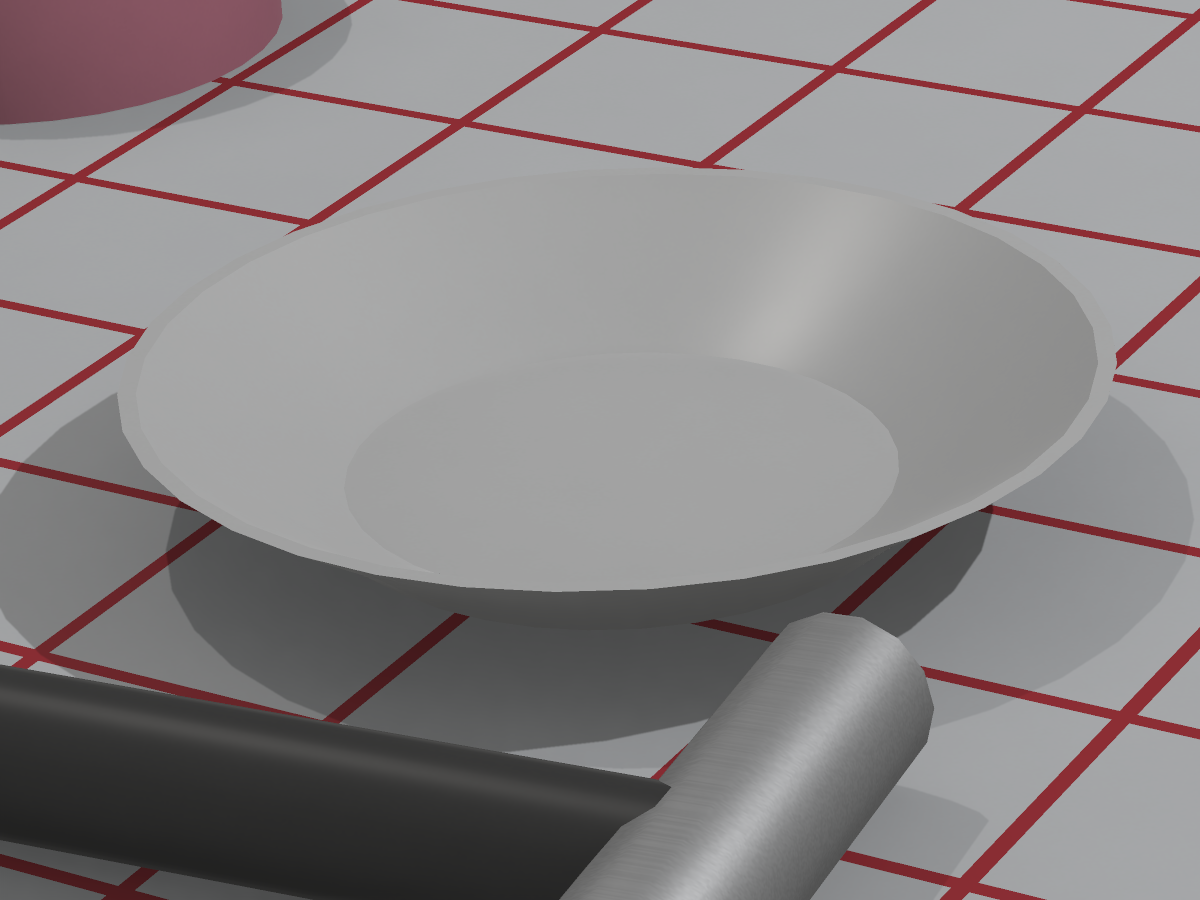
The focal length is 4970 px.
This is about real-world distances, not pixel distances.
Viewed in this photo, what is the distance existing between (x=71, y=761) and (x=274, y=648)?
0.249ft

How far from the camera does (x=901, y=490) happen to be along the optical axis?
31.44 inches

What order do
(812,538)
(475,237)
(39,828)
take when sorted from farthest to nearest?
(475,237) > (812,538) > (39,828)

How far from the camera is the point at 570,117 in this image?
962 mm

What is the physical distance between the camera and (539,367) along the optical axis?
2.787 feet

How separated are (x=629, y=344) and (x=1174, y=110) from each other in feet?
0.492

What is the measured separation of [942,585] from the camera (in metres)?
0.779

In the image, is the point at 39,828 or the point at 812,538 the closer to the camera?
the point at 39,828

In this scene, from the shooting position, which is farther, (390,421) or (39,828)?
(390,421)

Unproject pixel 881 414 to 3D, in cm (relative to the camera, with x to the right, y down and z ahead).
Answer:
(4.7, -0.6, 82.5)

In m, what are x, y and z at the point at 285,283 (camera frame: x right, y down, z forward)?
(-0.054, -0.028, 0.847)

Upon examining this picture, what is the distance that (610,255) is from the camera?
86.5 centimetres

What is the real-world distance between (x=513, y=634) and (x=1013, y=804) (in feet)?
0.308

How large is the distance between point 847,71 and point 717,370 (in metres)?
0.148

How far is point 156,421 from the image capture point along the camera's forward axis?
0.795 meters

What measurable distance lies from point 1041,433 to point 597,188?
0.123 m

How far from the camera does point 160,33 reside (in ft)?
3.199

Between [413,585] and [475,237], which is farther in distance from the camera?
[475,237]

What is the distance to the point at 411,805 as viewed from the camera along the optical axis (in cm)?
68.0

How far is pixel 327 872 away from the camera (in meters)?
0.686

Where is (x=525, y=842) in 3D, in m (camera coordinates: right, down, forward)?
(-0.010, 0.053, 0.673)

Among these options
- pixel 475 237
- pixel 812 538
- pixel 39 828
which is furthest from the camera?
pixel 475 237

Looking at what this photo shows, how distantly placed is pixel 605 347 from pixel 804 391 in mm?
39
